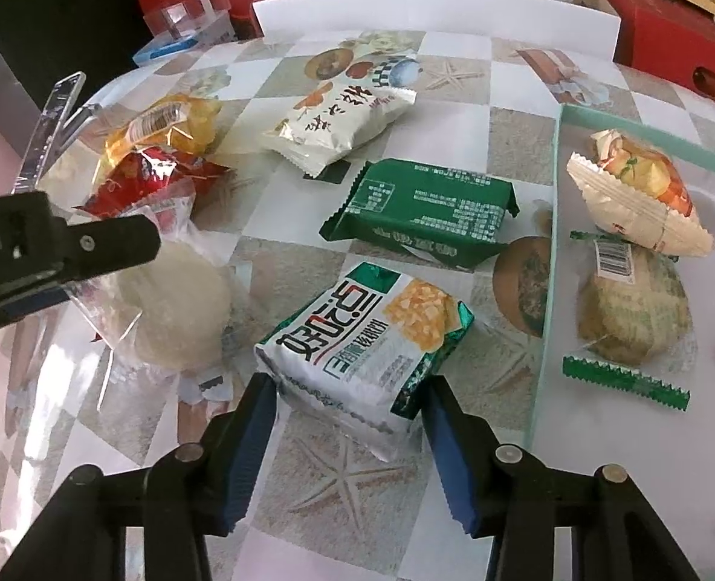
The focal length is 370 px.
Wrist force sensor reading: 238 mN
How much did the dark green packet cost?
I can't tell its price from the photo.
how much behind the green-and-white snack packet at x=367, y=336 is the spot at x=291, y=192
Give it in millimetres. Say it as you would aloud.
Eighty-seven millimetres.
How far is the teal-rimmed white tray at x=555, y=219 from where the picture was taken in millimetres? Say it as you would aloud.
One hundred forty-three millimetres.
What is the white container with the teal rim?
Tray
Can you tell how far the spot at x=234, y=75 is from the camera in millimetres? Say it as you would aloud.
Two hundred eighty-five millimetres.
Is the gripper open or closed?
The gripper is open, with its fingers spread apart.
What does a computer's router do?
A router directs data between networks, such as a home network and the internet.
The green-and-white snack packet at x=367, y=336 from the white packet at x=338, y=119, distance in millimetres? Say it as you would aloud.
One hundred forty-three millimetres.
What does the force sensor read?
238 mN
